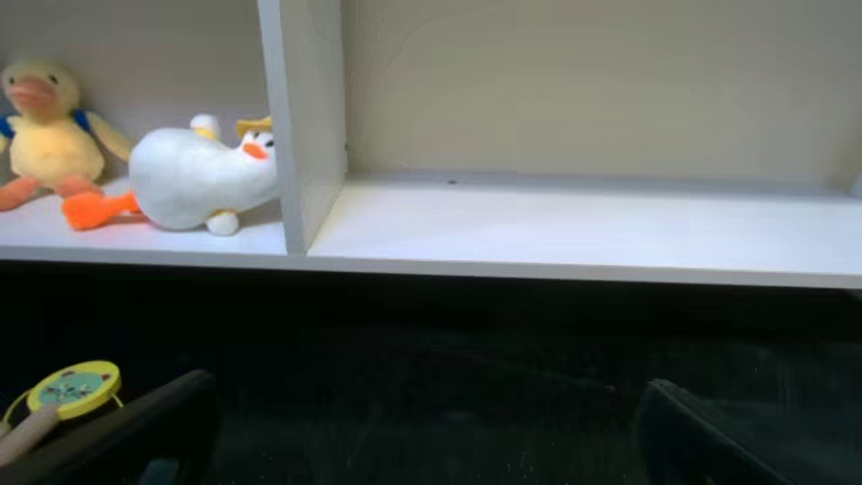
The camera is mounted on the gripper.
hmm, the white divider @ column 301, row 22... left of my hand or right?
Left.

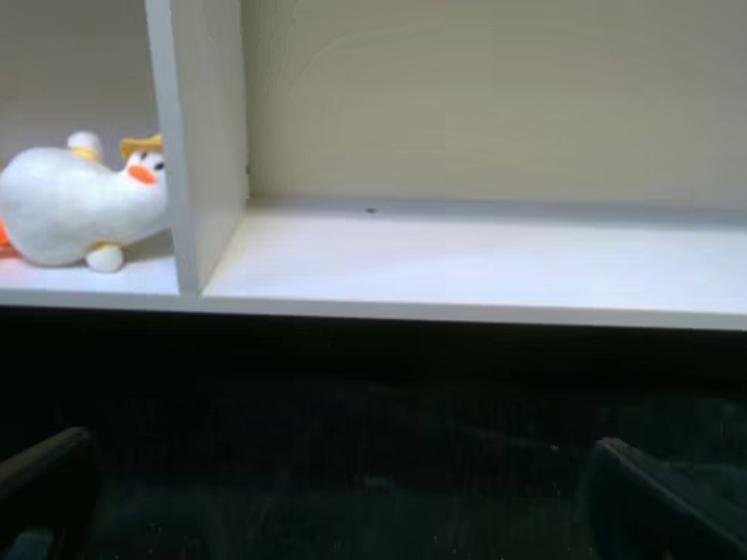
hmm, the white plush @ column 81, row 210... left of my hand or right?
Left.

